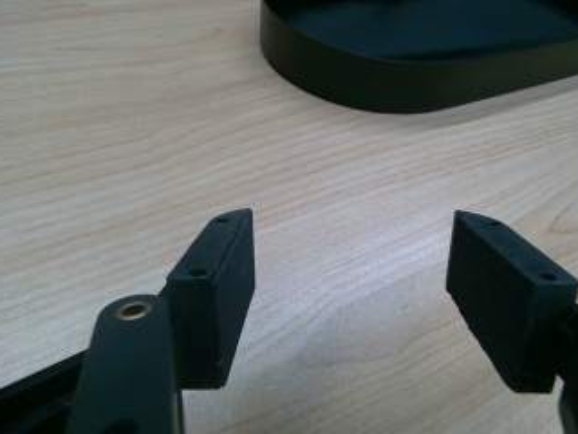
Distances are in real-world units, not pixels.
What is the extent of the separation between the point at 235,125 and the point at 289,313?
10.7 centimetres

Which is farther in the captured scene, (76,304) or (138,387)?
(76,304)

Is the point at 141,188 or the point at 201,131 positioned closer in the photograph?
the point at 141,188

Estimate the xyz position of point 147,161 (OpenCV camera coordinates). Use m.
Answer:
(-0.064, -0.025, 0.182)

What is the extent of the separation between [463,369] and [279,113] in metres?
0.150

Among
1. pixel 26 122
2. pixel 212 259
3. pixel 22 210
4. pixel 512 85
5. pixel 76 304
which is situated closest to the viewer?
pixel 212 259

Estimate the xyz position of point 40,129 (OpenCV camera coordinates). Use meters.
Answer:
(-0.117, -0.041, 0.192)

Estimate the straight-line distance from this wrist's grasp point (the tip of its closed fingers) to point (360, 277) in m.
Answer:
0.041

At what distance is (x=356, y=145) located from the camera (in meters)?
0.199

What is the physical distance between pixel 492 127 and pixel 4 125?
0.823ft

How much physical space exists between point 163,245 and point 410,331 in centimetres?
9.7

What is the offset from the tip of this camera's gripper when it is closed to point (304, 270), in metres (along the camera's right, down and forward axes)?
(-0.011, 0.013, 0.037)

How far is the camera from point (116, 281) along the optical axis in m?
0.143

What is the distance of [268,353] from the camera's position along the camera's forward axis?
0.128m

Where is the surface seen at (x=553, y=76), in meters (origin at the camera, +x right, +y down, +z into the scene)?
(0.178, -0.094, 0.251)

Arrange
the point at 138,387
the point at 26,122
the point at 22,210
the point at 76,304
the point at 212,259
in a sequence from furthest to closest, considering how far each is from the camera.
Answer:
the point at 26,122, the point at 22,210, the point at 76,304, the point at 212,259, the point at 138,387

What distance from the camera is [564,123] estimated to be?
224mm

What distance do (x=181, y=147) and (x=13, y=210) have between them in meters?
0.071

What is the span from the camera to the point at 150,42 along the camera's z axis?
9.88 inches

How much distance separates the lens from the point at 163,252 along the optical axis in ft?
0.497

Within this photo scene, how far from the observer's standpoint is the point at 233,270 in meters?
0.084

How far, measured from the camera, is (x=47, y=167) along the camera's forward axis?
0.176m

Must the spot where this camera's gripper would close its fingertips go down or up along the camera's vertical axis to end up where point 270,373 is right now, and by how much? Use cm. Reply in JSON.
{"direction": "down", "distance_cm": 4.2}

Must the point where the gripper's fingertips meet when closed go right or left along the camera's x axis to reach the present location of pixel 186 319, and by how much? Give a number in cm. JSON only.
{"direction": "left", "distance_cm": 3.5}

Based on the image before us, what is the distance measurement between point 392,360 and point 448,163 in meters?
0.110

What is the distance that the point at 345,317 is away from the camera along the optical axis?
0.452 ft

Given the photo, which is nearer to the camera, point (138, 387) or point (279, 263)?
point (138, 387)
